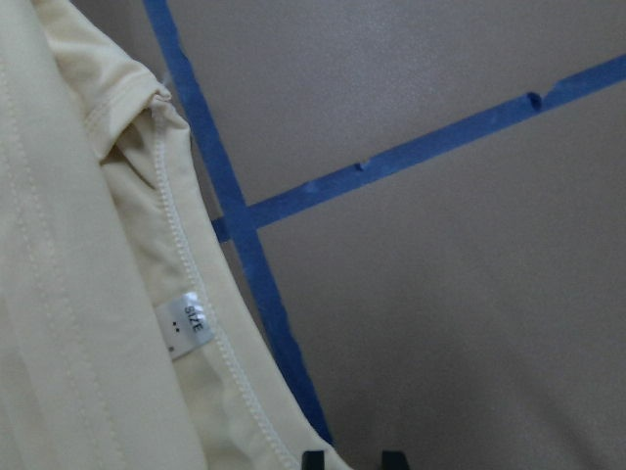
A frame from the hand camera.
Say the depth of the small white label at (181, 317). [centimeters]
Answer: approx. 17.1 cm
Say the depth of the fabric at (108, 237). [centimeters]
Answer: approx. 16.9 cm
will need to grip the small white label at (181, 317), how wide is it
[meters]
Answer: approx. 0.018 m
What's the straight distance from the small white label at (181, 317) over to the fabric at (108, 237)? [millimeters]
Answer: approx. 40 mm
